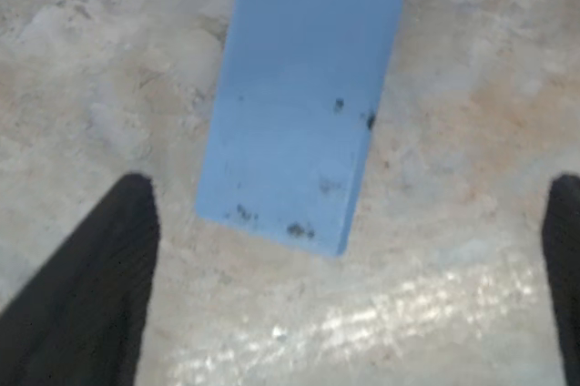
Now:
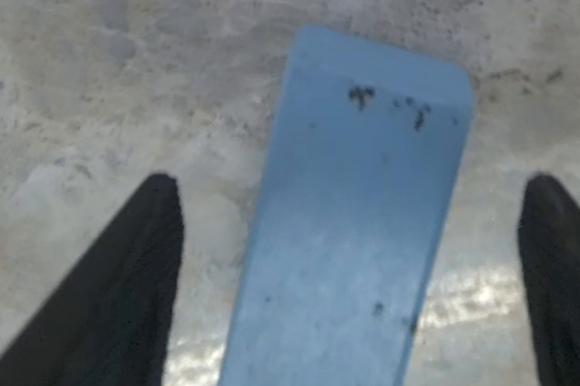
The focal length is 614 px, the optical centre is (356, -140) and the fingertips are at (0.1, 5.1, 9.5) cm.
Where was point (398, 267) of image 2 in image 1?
[355, 68]
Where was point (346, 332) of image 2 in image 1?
[311, 129]
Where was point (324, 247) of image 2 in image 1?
[289, 55]
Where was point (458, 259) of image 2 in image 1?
[414, 86]
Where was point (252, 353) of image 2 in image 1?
[228, 151]
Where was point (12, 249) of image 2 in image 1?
[18, 87]
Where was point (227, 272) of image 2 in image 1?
[208, 103]
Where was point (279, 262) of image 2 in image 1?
[249, 73]
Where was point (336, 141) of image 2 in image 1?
out of view
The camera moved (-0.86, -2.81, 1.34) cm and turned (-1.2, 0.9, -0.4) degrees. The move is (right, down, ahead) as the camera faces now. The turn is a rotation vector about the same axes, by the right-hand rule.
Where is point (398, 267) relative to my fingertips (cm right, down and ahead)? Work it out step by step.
Same point in image 1: (355, 68)
Lens distortion: small
Corrected for the turn = (355, 68) rotated by (1.2, -0.9, 0.4) degrees = (344, 54)
Shift in y = 54 - 267 = -213 px
Pixels from centre = 54 - (-140) = 194 px
Depth = (focal length · move down - pixels from centre · move ahead) / shift = (614 · (-2.81) - 194 · 1.34) / (-213) = (-1725.34 - 259.96) / (-213) = -1985.3 / (-213) = 9.3 cm
Right of the camera ≈ 0.6 cm
Down from the camera ≈ 5.8 cm
Offset = (right, down, depth) - fingertips = (0.6, 5.8, 9.3) - (0.1, 5.1, 9.5) = (0.5, 0.7, -0.2) cm
If I closed now, would that point be between the fingertips? yes
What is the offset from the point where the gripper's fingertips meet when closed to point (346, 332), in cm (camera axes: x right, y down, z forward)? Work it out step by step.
Same point in image 1: (311, 129)
Lens distortion: small
Corrected for the turn = (311, 129) rotated by (1.2, -0.9, 0.4) degrees = (300, 114)
Shift in y = 114 - 332 = -218 px
Pixels from centre = 114 - (-140) = 254 px
Depth = (focal length · move down - pixels from centre · move ahead) / shift = (614 · (-2.81) - 254 · 1.34) / (-218) = (-1725.34 - 340.36) / (-218) = -2065.7 / (-218) = 9.5 cm
Right of the camera ≈ -0.1 cm
Down from the camera ≈ 6.8 cm
Offset = (right, down, depth) - fingertips = (-0.1, 6.8, 9.5) - (0.1, 5.1, 9.5) = (-0.2, 1.7, 0.0) cm
If I closed now, would that point be between the fingertips? maybe
